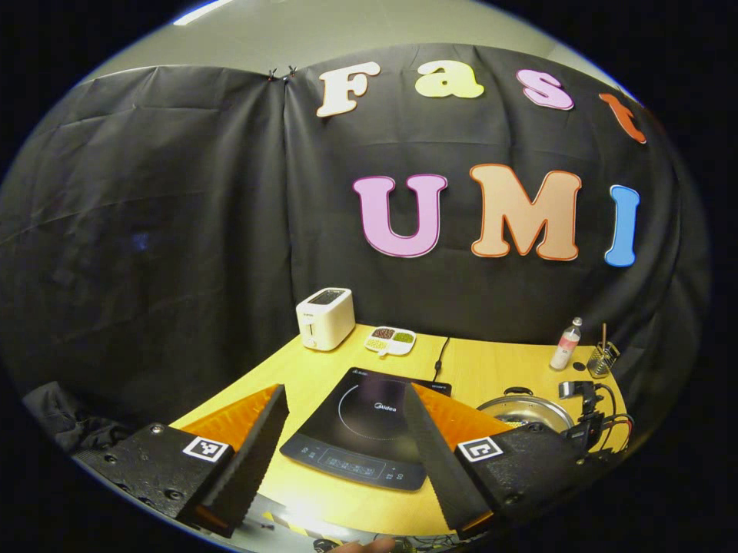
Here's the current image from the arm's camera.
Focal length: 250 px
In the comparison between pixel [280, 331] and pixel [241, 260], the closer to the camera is pixel [241, 260].
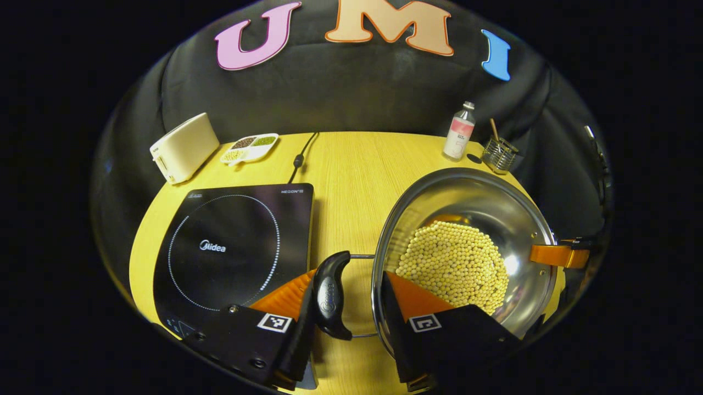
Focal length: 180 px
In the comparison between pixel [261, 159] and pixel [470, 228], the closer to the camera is pixel [470, 228].
